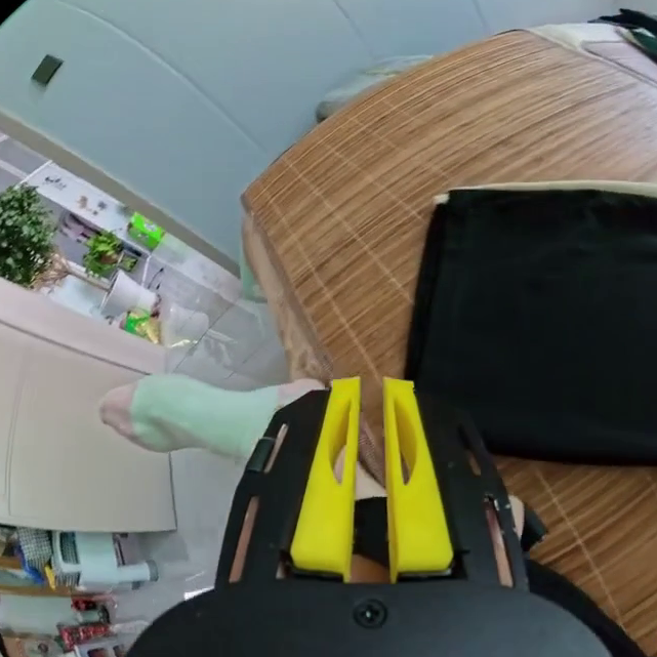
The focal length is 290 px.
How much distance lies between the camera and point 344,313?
0.378 meters

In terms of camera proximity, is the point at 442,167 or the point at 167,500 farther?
the point at 167,500

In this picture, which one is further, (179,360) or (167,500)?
(179,360)

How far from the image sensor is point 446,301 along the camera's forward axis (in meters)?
0.298

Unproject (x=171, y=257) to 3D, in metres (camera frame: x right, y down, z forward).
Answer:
(-1.984, -0.948, 3.422)

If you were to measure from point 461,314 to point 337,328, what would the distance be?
0.515 feet

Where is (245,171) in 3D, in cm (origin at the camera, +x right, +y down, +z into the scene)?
(-42.3, -78.2, 133.5)

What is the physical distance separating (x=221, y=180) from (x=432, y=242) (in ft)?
4.363

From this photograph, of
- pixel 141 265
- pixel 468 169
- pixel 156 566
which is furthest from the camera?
pixel 141 265

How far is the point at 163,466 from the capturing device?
1636mm

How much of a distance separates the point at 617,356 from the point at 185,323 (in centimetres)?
293.4

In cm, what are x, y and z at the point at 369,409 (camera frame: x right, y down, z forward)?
(4.4, 8.8, 30.6)

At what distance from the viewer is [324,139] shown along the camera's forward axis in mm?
589

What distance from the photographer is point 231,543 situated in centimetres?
5.8

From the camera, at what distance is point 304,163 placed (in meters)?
0.590

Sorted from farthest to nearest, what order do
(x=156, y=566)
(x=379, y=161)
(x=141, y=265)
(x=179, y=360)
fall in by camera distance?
(x=141, y=265)
(x=179, y=360)
(x=156, y=566)
(x=379, y=161)

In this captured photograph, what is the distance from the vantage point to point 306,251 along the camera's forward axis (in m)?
0.476

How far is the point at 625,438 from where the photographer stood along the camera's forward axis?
0.473 feet

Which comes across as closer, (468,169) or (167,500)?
(468,169)

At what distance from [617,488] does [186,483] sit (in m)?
2.049

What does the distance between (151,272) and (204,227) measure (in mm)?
2436

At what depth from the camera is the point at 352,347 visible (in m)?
0.350

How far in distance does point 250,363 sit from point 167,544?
1.407 m
